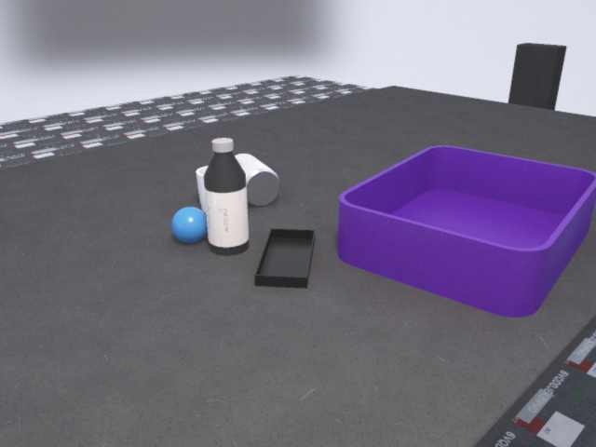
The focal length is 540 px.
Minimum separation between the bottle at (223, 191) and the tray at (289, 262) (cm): 3
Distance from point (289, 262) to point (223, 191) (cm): 14
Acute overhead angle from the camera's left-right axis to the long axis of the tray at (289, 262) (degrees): 84
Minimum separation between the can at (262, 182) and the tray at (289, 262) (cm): 12
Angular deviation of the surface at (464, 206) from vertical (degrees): 90
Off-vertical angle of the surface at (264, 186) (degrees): 0
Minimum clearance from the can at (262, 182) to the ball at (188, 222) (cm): 12
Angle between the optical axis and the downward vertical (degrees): 66
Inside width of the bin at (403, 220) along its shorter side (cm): 28
